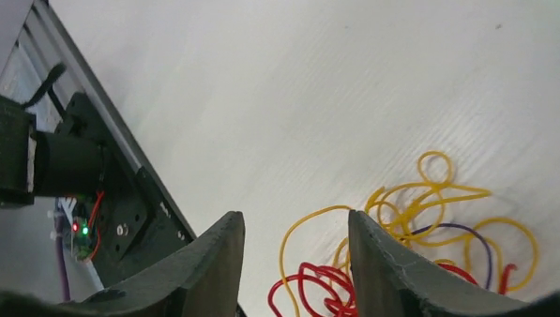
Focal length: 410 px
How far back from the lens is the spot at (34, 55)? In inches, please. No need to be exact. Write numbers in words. Twenty-two inches.
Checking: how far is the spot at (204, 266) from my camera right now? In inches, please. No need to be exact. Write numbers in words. Four inches.
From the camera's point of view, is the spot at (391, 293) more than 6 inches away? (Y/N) N.
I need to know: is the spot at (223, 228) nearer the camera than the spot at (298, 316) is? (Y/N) Y.
